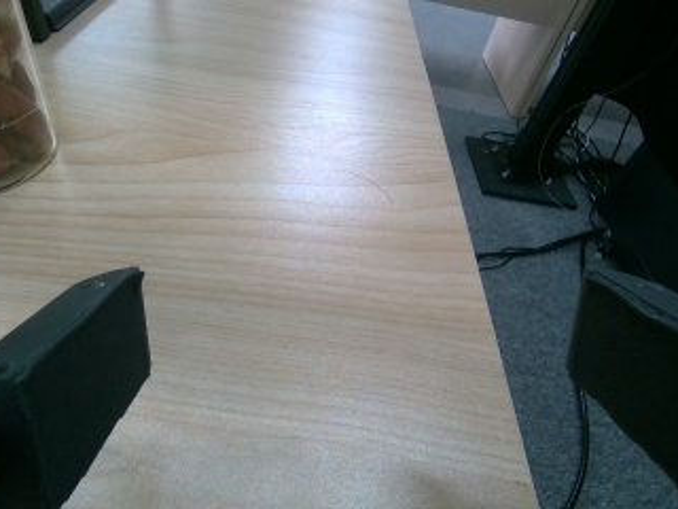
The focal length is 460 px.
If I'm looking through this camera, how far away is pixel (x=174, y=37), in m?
0.259 m
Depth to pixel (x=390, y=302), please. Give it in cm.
15.3 cm
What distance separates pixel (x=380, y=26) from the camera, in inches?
12.8 in
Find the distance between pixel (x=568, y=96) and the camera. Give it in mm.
1209 mm
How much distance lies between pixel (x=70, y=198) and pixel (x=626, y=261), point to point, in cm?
127.6 cm
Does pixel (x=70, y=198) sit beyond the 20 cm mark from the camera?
no
